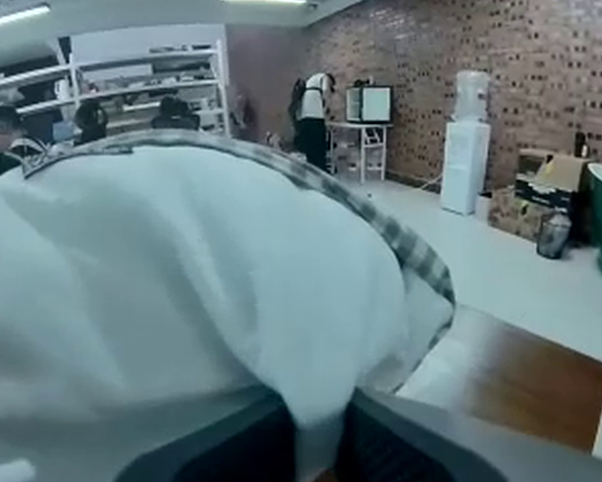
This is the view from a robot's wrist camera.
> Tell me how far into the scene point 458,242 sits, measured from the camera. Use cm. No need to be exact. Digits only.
220
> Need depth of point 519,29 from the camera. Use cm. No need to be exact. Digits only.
203
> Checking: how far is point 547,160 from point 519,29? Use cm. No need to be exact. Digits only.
130
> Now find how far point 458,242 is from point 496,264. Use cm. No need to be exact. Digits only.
40
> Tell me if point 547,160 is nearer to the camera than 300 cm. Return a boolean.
True
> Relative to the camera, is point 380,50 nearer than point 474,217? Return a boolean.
False
